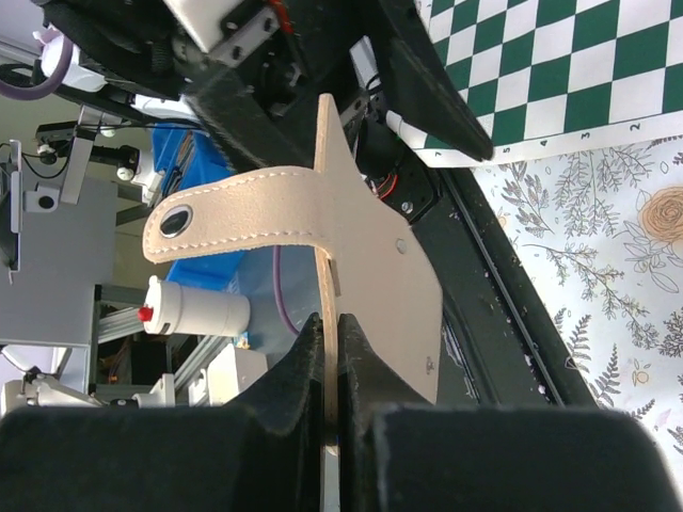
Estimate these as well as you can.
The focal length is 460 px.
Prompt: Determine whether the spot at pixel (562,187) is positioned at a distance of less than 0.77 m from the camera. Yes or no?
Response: yes

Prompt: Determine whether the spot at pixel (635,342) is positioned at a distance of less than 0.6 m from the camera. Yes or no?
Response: yes

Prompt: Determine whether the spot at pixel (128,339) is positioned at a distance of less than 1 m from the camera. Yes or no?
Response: no

